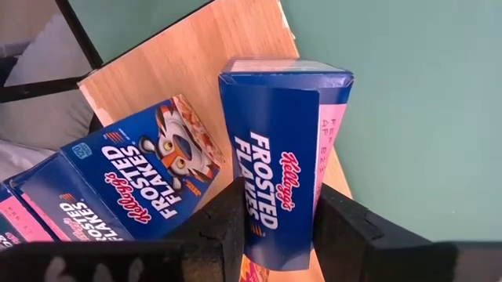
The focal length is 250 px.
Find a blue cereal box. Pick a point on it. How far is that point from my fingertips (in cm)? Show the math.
Where the fingertips would meet: pixel (276, 188), depth ≈ 11.0 cm
Blue cereal box: pixel (115, 190), depth ≈ 12.3 cm
Ahead = object depth − fingertip depth = 12.3 − 11.0 = 1.3 cm
Right of the fingertips ≈ -7.7 cm
Down from the fingertips ≈ 0.4 cm
Total distance = √(ahead² + right² + down²) = √(1.3² + (-7.7)² + 0.4²) = 7.8 cm
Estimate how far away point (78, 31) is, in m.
0.27
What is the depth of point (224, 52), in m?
0.19
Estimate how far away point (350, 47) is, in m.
0.22
